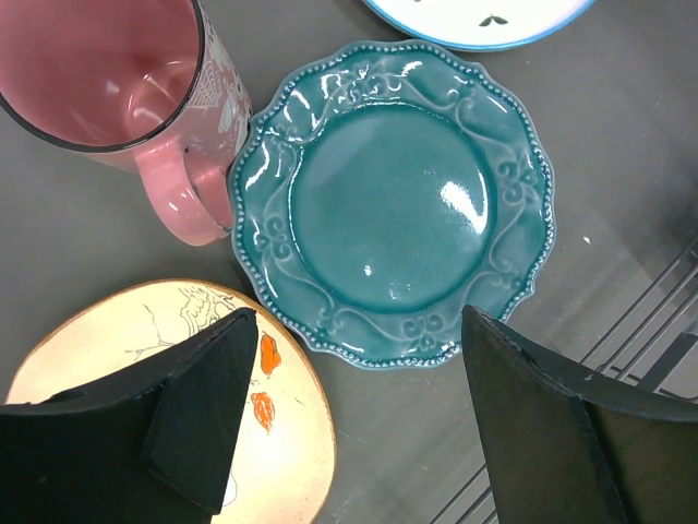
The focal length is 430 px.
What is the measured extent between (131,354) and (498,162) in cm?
27.0

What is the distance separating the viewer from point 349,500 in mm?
297

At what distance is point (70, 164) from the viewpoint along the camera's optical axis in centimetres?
27.6

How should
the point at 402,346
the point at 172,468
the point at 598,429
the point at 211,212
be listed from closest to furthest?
the point at 598,429
the point at 172,468
the point at 211,212
the point at 402,346

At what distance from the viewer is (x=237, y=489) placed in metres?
0.282

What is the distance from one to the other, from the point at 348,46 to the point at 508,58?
0.113 meters

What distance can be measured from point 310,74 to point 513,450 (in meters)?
0.236

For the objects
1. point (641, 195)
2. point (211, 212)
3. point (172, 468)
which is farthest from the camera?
point (641, 195)

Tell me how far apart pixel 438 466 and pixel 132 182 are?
28.6 centimetres

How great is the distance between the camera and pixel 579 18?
29.0cm

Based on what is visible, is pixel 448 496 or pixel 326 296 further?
pixel 448 496

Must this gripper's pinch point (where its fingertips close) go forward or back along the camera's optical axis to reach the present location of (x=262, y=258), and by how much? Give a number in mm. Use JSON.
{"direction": "forward", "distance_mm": 115}

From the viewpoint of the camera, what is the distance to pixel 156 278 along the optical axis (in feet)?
0.923

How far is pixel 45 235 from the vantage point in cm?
27.6

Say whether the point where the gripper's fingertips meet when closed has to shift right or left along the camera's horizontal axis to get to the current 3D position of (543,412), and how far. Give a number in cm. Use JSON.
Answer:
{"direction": "right", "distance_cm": 3.6}

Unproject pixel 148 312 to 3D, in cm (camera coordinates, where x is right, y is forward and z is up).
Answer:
(-13.0, 26.7, -3.1)

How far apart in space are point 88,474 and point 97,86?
0.231 m

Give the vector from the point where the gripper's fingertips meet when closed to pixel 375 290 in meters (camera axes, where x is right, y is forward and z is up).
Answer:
(0.013, 0.134, 0.001)

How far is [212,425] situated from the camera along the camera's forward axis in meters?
0.106

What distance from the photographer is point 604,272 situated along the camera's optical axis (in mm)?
300

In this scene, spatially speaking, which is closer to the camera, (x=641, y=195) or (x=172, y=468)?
(x=172, y=468)

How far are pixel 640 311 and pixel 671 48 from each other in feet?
0.610

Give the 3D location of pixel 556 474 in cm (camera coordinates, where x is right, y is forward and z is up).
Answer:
(3.7, 7.7, -3.8)

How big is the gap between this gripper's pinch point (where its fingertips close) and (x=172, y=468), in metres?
0.078

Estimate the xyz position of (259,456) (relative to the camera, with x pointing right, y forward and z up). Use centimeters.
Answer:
(-6.3, 28.1, -12.9)

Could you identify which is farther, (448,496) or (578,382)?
(448,496)

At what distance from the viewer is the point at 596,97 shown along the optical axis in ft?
0.963
